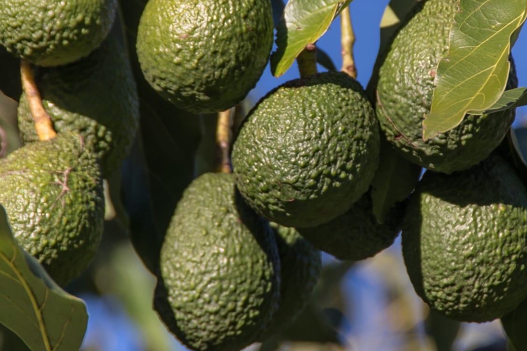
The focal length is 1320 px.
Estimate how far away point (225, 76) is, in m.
0.656
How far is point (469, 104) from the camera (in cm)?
61.5
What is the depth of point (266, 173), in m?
0.660
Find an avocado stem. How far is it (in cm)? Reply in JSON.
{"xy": [35, 103], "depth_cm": 69.5}
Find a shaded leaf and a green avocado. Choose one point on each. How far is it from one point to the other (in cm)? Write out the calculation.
Shaded leaf: pixel (506, 2), depth: about 62.6 cm
Green avocado: pixel (417, 90), depth: about 65.7 cm
Difference in the image plane: about 5.7 cm
Depth difference = 65.7 - 62.6 = 3.1 cm
Straight-line distance = sqrt(difference in the image plane^2 + depth difference^2) = sqrt(5.7^2 + 3.1^2) = 6.5 cm
